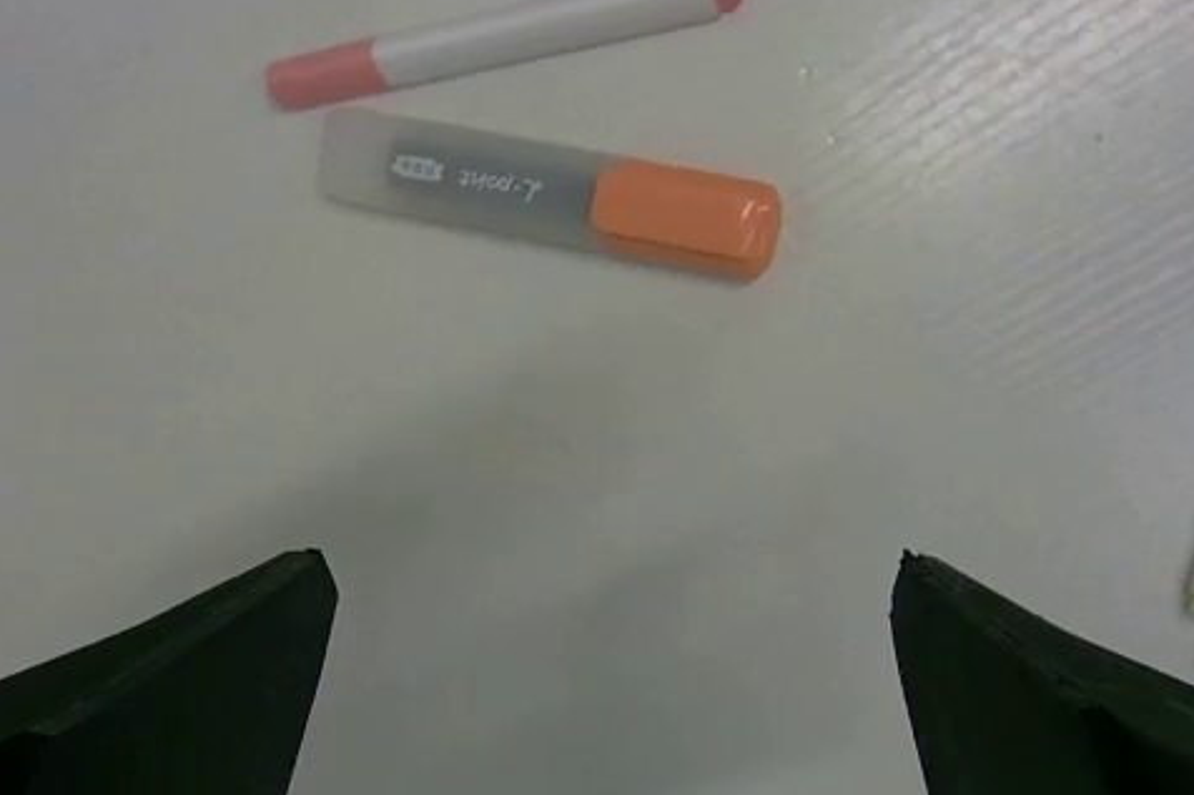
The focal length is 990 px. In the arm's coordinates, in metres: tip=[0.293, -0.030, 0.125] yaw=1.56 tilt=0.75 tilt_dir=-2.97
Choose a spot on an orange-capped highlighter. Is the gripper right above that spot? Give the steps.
Orange-capped highlighter: at (563, 199)
Where the gripper would land: (691, 463)
Error right in the image ≈ -0.031 m
Error up in the image ≈ 0.069 m
Image right, in the arm's axes = (cos(yaw), sin(yaw)) = (cos(1.56), sin(1.56)) = (0.011, 1.000)
Image up, in the arm's axes = (-sin(yaw), cos(yaw)) = (-1.000, 0.011)
Move = error right * image right + error up * image up = -0.031 * (0.011, 1.000) + 0.069 * (-1.000, 0.011) = (-0.069, -0.030) m
New position = tip + move = (0.293, -0.030) + (-0.069, -0.030) = (0.224, -0.060) m
Length of the move = sqrt((-0.069)^2 + (-0.030)^2) = 0.075 m
Lined up (within 0.02 m)? 0.075 >= 0.02, so no
